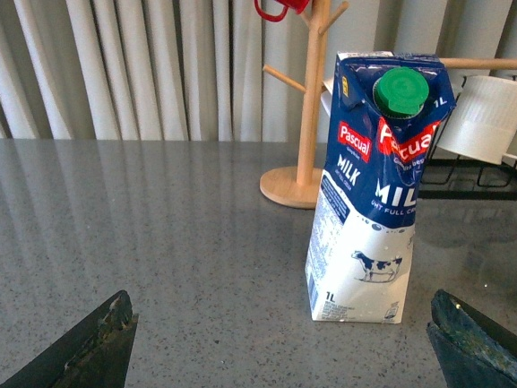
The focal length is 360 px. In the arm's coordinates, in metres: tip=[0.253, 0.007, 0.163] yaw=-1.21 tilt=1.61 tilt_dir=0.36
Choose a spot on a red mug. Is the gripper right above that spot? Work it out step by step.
Red mug: pixel (266, 17)
Spot straight below the gripper: below the picture
Gap right in the picture ≈ 0.019 m
Gap up in the picture ≈ 0.408 m
Picture right, in the arm's axes = (cos(yaw), sin(yaw)) = (cos(-1.21), sin(-1.21)) = (0.353, -0.936)
Picture up, in the arm's axes = (-sin(yaw), cos(yaw)) = (0.936, 0.353)
Move = gap right × picture right + gap up × picture up = 0.019 × (0.353, -0.936) + 0.408 × (0.936, 0.353) = (0.389, 0.126) m
New position = tip + move = (0.253, 0.007) + (0.389, 0.126) = (0.642, 0.133) m
Length of the move = √(0.389² + 0.126²) = 0.409 m
Lined up (within 0.02 m)? 0.409 ≥ 0.02, so no
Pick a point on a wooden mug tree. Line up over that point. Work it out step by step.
Wooden mug tree: pixel (292, 185)
Spot straight below the gripper: below the picture
Gap right in the picture ≈ 0.067 m
Gap up in the picture ≈ 0.399 m
Picture right, in the arm's axes = (cos(yaw), sin(yaw)) = (cos(-1.21), sin(-1.21)) = (0.353, -0.936)
Picture up, in the arm's axes = (-sin(yaw), cos(yaw)) = (0.936, 0.353)
Move = gap right × picture right + gap up × picture up = 0.067 × (0.353, -0.936) + 0.399 × (0.936, 0.353) = (0.397, 0.078) m
New position = tip + move = (0.253, 0.007) + (0.397, 0.078) = (0.650, 0.085) m
Length of the move = √(0.397² + 0.078²) = 0.405 m
Lined up before the move (within 0.02 m)? 0.405 ≥ 0.02, so no
